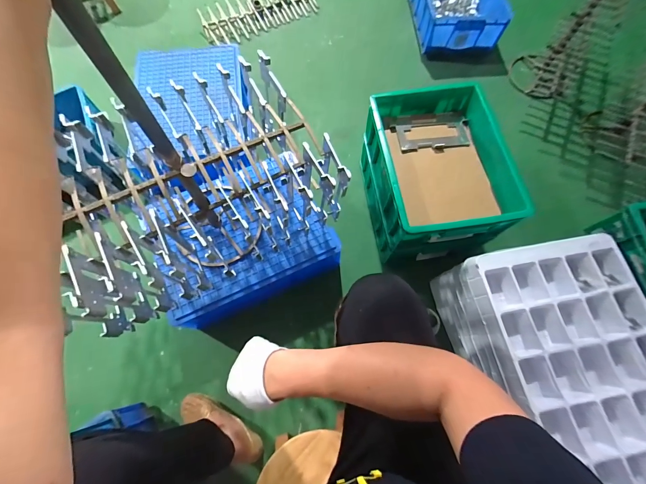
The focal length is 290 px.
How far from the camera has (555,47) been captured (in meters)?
0.921

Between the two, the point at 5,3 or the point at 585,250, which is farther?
the point at 585,250

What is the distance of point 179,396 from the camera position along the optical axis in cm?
78.7

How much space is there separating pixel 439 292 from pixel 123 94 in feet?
2.624

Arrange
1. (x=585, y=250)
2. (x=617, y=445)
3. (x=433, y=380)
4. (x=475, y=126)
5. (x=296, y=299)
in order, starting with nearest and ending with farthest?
1. (x=433, y=380)
2. (x=617, y=445)
3. (x=585, y=250)
4. (x=475, y=126)
5. (x=296, y=299)

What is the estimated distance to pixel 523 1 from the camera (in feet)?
4.032

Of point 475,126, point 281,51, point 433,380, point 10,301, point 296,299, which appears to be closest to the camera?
point 10,301

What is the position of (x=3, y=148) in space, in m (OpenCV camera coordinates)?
(-0.191, -0.056, 0.173)

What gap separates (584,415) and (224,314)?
3.074ft

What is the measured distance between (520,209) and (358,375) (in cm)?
55.6

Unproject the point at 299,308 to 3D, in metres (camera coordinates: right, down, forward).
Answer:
(-0.080, 0.227, 0.978)

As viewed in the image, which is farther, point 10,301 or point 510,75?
point 510,75

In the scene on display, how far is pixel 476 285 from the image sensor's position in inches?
24.79

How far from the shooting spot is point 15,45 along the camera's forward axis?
181mm

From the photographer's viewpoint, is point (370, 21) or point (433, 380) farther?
point (370, 21)

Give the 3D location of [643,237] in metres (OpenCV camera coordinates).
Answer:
(0.655, -0.009, 0.591)

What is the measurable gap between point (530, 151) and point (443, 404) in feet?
3.623

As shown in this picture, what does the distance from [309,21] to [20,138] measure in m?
1.290

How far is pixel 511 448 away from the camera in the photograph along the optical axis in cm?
25.7

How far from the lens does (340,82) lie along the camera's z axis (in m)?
1.068

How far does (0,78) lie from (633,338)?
93.6cm

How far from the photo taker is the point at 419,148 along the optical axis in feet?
2.507

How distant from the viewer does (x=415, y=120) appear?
0.790 m
